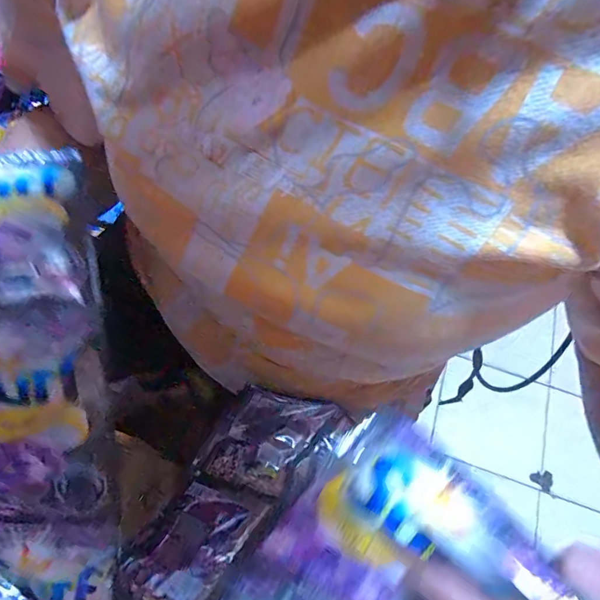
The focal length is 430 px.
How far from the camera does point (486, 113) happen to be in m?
0.166

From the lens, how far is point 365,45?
167 mm

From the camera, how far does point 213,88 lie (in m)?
0.194

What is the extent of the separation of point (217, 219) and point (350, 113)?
7.8 centimetres

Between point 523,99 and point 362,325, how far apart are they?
0.110 meters

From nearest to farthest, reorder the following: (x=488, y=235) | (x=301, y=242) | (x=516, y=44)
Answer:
(x=516, y=44), (x=488, y=235), (x=301, y=242)

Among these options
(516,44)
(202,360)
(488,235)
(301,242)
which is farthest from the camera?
(202,360)

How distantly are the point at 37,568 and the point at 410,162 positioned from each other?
0.260 m

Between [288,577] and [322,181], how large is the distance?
0.580ft

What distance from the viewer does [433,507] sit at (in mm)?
160

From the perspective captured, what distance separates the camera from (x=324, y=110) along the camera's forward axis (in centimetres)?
18.6

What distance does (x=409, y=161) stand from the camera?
18.1 centimetres

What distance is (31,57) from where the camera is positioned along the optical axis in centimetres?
27.1

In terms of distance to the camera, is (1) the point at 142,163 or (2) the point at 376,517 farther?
(1) the point at 142,163

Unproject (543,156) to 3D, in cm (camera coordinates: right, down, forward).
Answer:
(8.5, -5.1, 16.3)

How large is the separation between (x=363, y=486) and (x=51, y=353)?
0.474 feet

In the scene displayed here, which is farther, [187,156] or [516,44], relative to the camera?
[187,156]

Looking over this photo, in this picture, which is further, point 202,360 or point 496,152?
point 202,360

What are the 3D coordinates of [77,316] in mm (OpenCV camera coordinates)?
(-104, 8, 188)

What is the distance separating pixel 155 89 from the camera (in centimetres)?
19.9

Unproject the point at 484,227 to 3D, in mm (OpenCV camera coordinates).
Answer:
(71, -28, 176)

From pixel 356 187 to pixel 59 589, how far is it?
24.0 centimetres

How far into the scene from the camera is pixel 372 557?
172 mm
